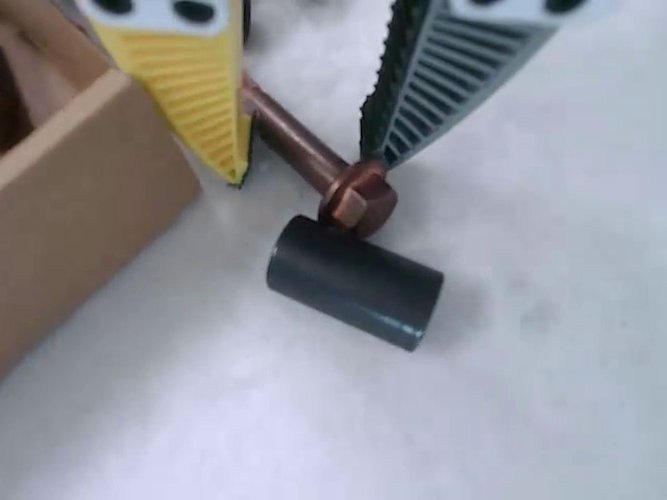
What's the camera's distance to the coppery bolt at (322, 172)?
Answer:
The distance from the camera to the coppery bolt at (322, 172) is 12 centimeters.
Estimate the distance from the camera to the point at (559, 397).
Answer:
The range from the camera to the point at (559, 397) is 10 centimeters.
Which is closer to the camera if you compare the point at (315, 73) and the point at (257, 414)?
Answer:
Of the two, the point at (315, 73) and the point at (257, 414), the one nearest the camera is the point at (257, 414).
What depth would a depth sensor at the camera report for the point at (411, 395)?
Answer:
From where the picture was taken, the point at (411, 395) is about 10 centimeters away.
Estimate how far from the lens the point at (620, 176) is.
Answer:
From the lens, the point at (620, 176) is about 12 centimeters away.
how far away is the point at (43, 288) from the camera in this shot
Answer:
Seen from the camera, the point at (43, 288) lies at a depth of 10 centimeters.
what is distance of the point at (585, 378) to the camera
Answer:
The range from the camera to the point at (585, 378) is 10 centimeters.
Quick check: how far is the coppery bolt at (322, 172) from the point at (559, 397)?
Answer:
The Euclidean distance from the coppery bolt at (322, 172) to the point at (559, 397) measures 7 centimeters.
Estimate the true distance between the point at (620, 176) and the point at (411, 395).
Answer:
The distance of the point at (620, 176) from the point at (411, 395) is about 8 centimeters.
